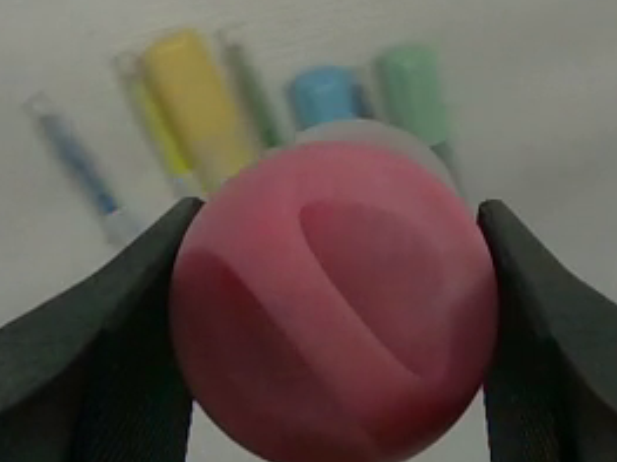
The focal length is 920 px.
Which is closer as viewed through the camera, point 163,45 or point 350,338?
point 350,338

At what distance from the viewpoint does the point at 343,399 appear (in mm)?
112

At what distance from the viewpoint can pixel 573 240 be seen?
16.73 inches

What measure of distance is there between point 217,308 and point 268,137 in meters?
0.265

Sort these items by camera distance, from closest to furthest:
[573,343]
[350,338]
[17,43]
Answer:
[573,343] → [350,338] → [17,43]

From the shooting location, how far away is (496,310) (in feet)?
0.385

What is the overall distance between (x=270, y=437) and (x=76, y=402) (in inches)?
1.42

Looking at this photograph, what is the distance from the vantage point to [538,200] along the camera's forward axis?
41.9cm

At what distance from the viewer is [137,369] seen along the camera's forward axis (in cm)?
10.5

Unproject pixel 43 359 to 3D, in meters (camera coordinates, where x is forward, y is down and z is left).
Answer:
(0.089, 0.012, 0.024)

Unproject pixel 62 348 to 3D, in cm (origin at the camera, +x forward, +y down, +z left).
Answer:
(9.1, 1.1, 2.3)

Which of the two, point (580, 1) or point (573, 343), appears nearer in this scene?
point (573, 343)

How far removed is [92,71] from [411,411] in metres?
0.273

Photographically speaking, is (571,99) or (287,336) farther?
(571,99)

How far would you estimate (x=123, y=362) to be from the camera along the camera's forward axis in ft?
0.326

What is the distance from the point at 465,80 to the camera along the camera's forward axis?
0.405 meters

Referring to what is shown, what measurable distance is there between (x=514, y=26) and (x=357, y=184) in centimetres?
31.7

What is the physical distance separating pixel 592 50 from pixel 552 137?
0.048 metres

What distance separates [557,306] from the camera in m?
0.098

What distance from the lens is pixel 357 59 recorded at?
38.9 centimetres

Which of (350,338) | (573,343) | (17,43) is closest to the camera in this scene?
(573,343)

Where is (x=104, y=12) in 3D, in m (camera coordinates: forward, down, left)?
(0.357, -0.085, 0.080)
